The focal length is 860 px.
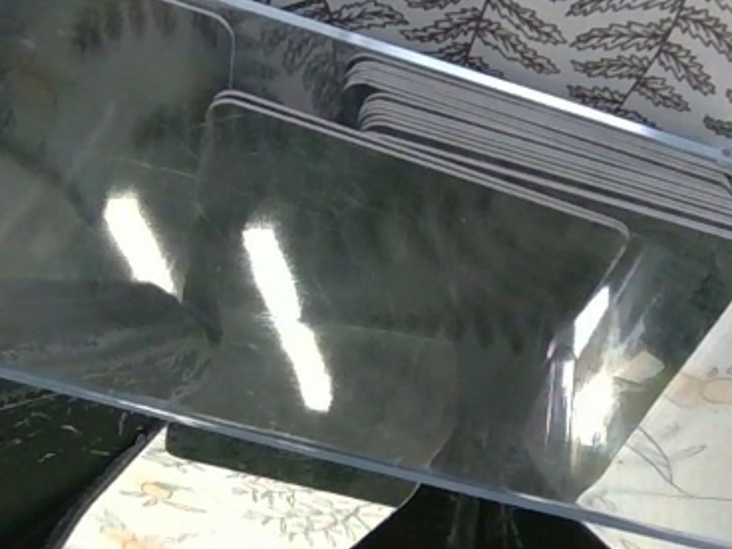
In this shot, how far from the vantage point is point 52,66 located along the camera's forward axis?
128mm

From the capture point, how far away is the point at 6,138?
13.9 cm

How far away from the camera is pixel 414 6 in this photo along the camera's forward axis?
4.43 inches

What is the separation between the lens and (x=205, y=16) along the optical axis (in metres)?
0.118

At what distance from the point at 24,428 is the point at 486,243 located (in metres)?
0.058

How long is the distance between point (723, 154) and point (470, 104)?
0.120 feet

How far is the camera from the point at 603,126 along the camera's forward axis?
0.111 m

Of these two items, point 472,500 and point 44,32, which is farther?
point 44,32

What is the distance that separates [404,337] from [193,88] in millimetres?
44

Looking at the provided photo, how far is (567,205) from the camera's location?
105mm

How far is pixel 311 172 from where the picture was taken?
10.9cm

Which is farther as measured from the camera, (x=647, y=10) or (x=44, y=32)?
(x=44, y=32)

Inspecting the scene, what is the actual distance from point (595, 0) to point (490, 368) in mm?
47

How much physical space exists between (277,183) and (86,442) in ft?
0.134

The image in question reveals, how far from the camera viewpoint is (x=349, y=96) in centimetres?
11.1

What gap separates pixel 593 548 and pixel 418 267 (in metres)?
0.040

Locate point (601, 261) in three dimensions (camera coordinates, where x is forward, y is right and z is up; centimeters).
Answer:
(10.6, 3.0, 0.2)

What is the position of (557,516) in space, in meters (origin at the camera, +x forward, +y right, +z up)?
(0.097, 0.023, -0.028)

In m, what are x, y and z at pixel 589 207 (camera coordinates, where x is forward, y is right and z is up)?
(0.104, 0.028, 0.008)

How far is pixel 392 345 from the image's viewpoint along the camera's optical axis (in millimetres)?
108
